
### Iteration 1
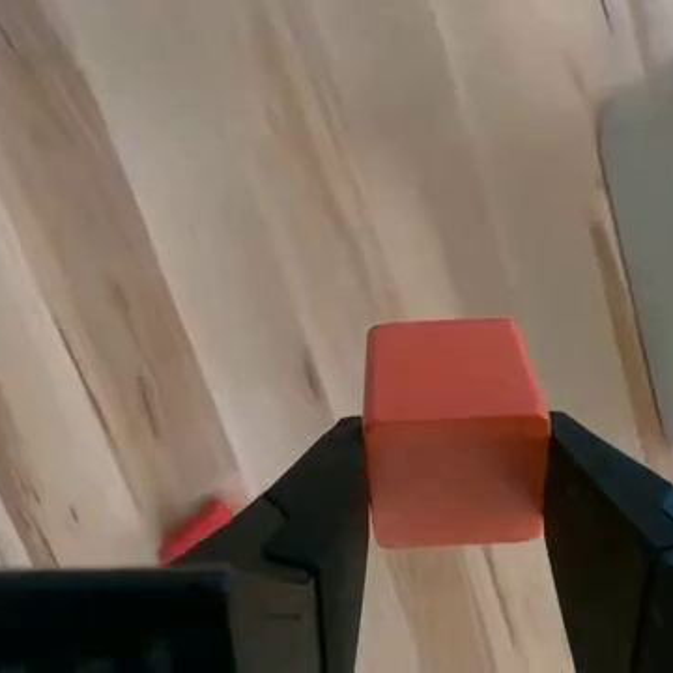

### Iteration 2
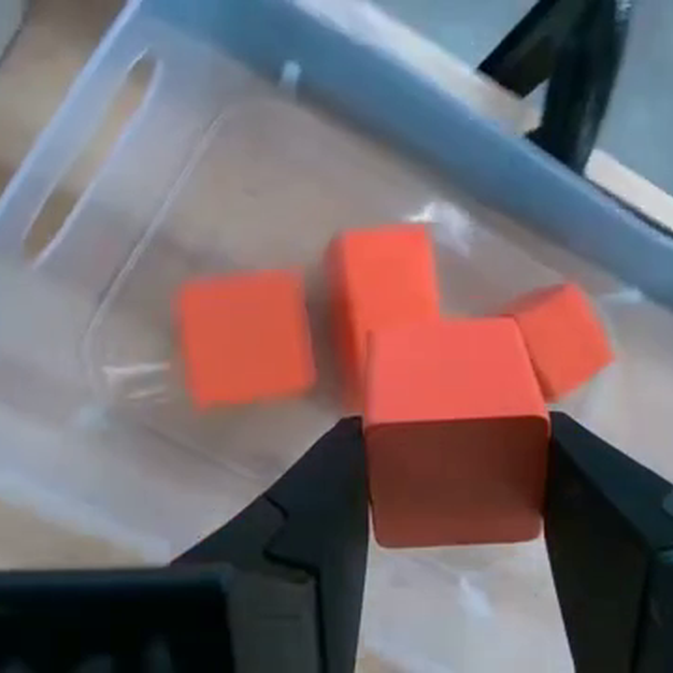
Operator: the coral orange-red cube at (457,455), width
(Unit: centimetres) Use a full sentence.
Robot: The true width of the coral orange-red cube at (457,455) is 2.9 centimetres.
